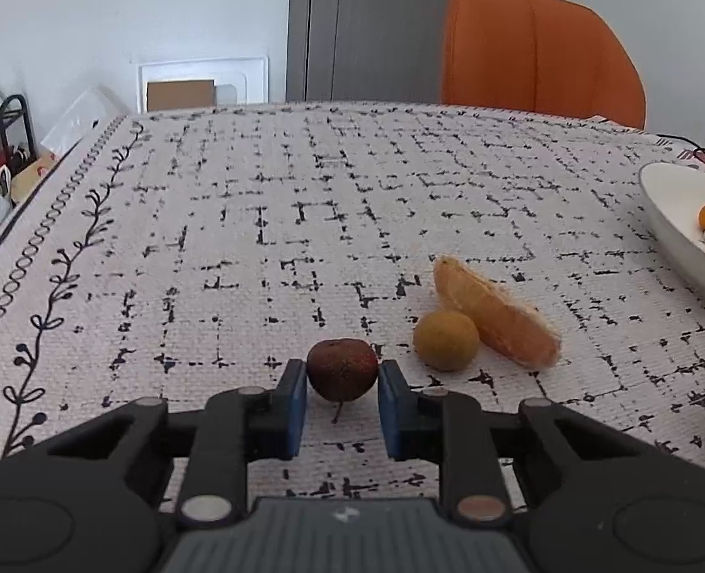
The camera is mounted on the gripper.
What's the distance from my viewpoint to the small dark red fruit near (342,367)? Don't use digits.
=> Fifteen centimetres.
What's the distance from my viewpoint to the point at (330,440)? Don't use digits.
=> Sixteen centimetres.
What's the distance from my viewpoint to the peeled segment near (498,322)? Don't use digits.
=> Nineteen centimetres.
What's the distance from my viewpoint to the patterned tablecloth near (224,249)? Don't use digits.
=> Twenty-four centimetres.
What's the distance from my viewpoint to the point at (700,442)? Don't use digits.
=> Sixteen centimetres.
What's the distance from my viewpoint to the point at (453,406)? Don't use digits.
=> Ten centimetres.
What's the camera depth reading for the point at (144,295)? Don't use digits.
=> Twenty-one centimetres.
